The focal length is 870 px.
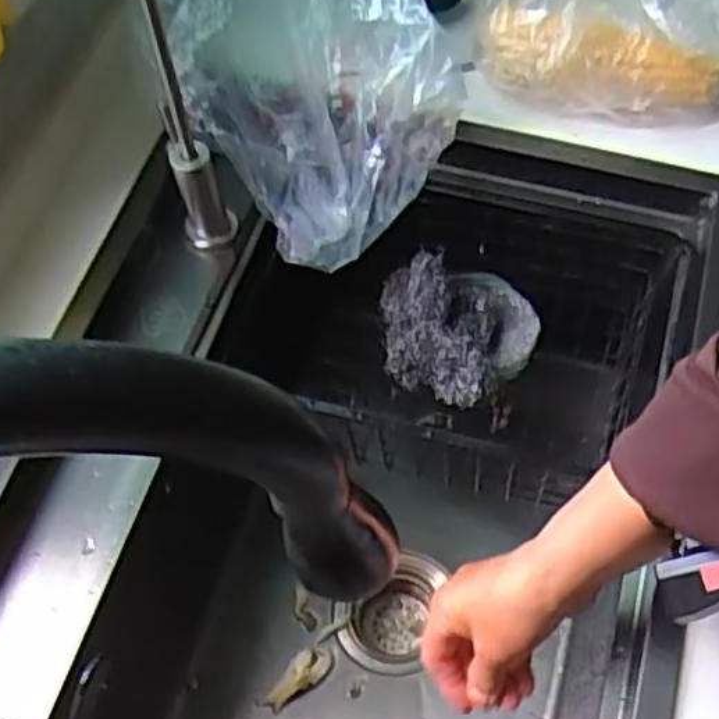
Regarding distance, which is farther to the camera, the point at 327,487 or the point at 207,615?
the point at 207,615

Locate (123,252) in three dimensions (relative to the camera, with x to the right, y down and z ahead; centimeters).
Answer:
(-18.0, -7.7, 73.2)

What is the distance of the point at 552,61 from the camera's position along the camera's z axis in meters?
0.694

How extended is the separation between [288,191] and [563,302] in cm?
24.8

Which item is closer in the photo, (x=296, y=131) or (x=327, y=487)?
(x=327, y=487)

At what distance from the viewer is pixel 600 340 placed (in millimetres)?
771

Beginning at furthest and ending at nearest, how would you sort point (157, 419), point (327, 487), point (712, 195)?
point (712, 195) → point (327, 487) → point (157, 419)

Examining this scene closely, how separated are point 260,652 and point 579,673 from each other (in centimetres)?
26.8

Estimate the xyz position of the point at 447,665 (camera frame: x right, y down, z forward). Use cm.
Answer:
(5.6, 19.7, 53.4)

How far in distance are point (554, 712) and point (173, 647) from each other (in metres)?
0.312

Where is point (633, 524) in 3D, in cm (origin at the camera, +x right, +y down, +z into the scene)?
(14.0, 8.4, 42.5)

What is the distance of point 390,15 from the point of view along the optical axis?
2.215 ft

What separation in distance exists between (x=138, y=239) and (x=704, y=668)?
0.525 metres

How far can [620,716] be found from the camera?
48.0cm

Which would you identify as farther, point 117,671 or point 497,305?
point 497,305

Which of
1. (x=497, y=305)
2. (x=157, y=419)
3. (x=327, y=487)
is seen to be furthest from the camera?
(x=497, y=305)

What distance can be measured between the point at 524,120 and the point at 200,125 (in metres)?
0.245

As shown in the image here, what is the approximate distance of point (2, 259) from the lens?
719mm

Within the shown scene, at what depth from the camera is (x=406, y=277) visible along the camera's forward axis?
2.426ft

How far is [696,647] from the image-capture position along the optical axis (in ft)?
1.543

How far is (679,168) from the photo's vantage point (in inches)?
27.17

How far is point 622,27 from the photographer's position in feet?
2.260

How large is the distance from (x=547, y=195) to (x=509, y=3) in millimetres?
138
